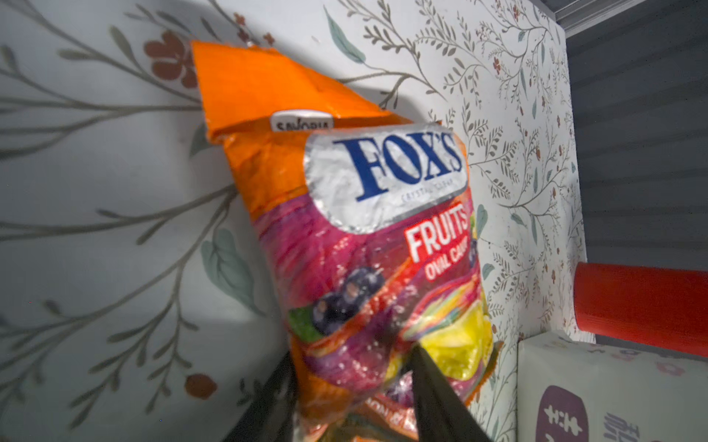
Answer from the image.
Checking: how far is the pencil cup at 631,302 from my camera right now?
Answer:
Measured from the camera, the pencil cup at 631,302 is 0.338 metres away.
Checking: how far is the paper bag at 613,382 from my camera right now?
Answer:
Measured from the camera, the paper bag at 613,382 is 0.193 metres away.
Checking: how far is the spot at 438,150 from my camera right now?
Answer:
Measured from the camera, the spot at 438,150 is 0.090 metres away.
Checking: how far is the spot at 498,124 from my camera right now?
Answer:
Measured from the camera, the spot at 498,124 is 0.230 metres away.
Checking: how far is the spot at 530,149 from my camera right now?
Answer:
Measured from the camera, the spot at 530,149 is 0.282 metres away.
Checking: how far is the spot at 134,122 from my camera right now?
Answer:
Measured from the camera, the spot at 134,122 is 0.070 metres away.
